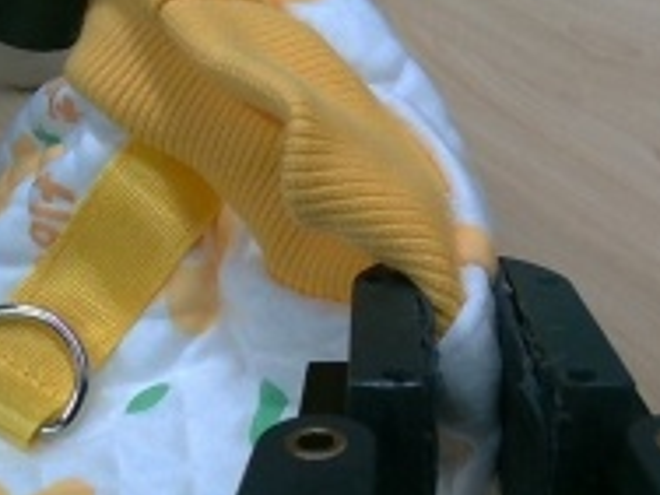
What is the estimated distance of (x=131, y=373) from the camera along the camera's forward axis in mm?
169

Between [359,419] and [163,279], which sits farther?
[163,279]

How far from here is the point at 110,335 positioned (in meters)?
0.170

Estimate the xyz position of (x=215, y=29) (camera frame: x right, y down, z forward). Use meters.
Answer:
(-0.015, -0.030, 0.107)

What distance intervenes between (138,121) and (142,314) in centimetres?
5.7

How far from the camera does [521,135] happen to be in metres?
0.299

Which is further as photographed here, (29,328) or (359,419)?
(29,328)

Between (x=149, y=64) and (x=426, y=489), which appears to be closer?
(x=426, y=489)

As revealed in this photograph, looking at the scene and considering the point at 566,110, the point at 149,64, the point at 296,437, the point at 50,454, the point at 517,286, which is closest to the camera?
the point at 296,437

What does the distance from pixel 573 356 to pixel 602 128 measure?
242 millimetres

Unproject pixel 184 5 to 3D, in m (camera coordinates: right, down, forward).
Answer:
(-0.021, -0.034, 0.112)

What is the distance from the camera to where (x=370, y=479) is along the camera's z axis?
0.063 m

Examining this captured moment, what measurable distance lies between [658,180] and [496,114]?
7.0cm

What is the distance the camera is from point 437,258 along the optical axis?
94 mm

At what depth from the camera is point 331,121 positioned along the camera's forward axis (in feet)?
0.310

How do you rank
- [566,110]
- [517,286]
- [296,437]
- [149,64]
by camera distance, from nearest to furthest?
[296,437], [517,286], [149,64], [566,110]

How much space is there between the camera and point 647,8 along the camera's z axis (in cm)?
35.2

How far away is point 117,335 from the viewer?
0.170 m

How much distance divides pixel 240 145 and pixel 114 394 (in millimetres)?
77

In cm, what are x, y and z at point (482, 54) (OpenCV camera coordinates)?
(6.8, -8.6, 33.8)

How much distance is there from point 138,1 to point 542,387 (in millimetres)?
86

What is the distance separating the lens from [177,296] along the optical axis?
169mm
